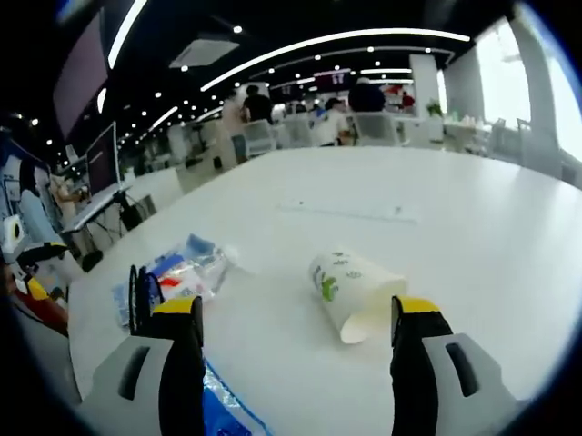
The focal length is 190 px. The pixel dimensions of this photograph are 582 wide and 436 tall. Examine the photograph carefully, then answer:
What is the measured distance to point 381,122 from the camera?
1531 mm

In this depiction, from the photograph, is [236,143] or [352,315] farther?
[236,143]

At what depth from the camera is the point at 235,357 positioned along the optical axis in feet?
0.46

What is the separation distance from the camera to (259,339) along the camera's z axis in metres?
0.16

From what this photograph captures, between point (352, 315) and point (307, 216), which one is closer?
point (352, 315)

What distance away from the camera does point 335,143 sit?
7.514ft

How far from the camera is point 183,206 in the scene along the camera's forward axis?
54.0 centimetres

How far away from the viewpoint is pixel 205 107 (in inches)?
178.83

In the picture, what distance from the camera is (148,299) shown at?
0.479 ft

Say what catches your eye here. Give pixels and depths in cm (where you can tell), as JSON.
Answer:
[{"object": "white paper cup", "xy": [355, 292], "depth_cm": 12.5}, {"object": "crumpled clear wrapper", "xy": [193, 271]}]

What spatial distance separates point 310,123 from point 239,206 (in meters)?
2.27

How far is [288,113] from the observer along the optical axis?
10.035ft

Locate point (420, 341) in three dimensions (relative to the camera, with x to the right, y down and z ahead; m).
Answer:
(0.052, 0.052, 0.054)

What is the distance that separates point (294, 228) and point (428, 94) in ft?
17.90

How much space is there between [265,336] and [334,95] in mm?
3168

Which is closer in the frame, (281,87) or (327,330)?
(327,330)

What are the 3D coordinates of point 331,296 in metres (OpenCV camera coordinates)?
(0.029, 0.065, 0.141)

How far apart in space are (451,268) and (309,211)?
0.869ft
